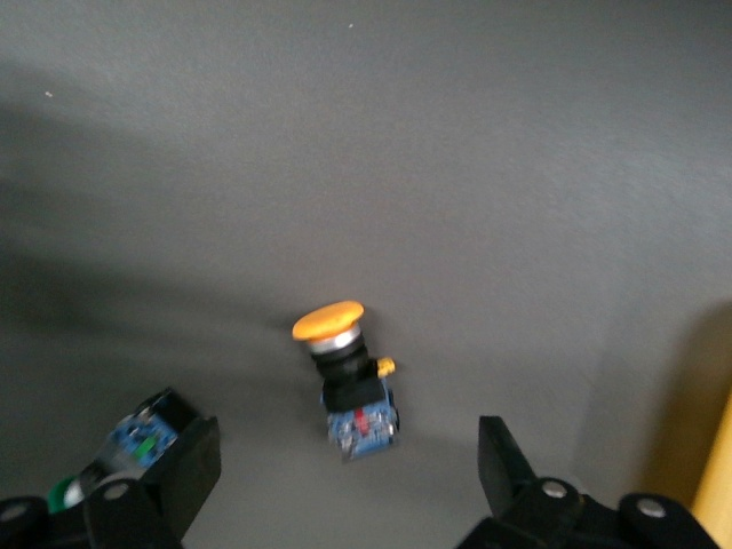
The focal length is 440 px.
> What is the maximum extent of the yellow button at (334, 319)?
3.9cm
